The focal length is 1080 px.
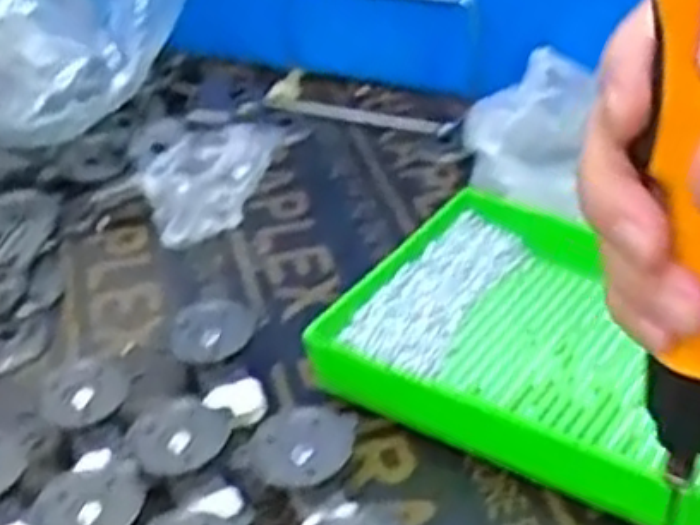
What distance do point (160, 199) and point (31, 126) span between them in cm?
9.7

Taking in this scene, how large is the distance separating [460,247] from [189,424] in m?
0.178

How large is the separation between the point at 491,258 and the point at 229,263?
155 mm

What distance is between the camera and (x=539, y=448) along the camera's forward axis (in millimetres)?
449

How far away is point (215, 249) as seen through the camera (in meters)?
0.645

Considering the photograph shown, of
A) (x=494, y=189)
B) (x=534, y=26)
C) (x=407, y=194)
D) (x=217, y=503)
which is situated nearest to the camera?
(x=217, y=503)

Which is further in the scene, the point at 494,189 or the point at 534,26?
the point at 534,26

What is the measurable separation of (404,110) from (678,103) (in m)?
0.507

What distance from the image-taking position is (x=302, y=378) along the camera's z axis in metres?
0.551

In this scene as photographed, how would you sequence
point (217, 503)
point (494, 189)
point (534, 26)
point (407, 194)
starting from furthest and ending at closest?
point (534, 26) → point (407, 194) → point (494, 189) → point (217, 503)

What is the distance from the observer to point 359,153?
0.726 meters

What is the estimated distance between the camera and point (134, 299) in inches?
24.36

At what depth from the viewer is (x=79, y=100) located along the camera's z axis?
27.41 inches

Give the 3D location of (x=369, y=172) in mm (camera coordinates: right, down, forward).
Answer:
(14, -58, 705)

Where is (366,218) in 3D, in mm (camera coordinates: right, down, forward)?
(11, -26, 655)

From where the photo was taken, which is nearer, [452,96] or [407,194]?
[407,194]

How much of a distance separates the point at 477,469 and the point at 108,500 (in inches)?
6.31

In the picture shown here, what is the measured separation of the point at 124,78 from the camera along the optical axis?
69.1 centimetres

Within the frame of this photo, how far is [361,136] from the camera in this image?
2.443 ft

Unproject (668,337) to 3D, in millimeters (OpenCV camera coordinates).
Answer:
(87, 20, 287)

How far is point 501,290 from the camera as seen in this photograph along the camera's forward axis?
1.850 feet

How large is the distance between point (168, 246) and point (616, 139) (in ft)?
1.354

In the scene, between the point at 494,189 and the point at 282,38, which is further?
the point at 282,38
